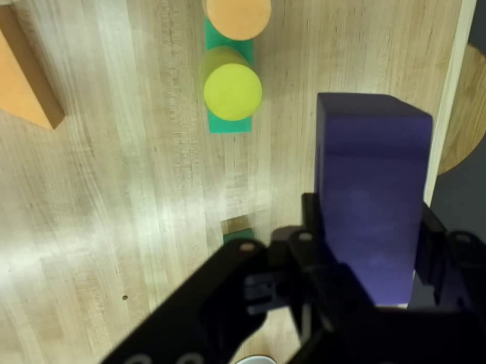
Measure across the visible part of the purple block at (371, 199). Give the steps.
True size ≈ 4.1 cm
Opposite edges: (318, 198), (422, 201)
Size in the image = √((422 − 318)² + (201 − 198)²) = 104 px
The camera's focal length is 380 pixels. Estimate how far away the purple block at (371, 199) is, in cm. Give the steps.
Distance = focal length × true size / size in the image = 380 × 4.1 / 104 = 15.0 cm
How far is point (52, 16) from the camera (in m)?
0.34
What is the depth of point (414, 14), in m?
0.42
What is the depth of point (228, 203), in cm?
46.3
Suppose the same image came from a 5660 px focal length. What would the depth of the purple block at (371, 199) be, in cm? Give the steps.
Distance = focal length × true size / size in the image = 5660 × 4.1 / 104 = 223.1 cm
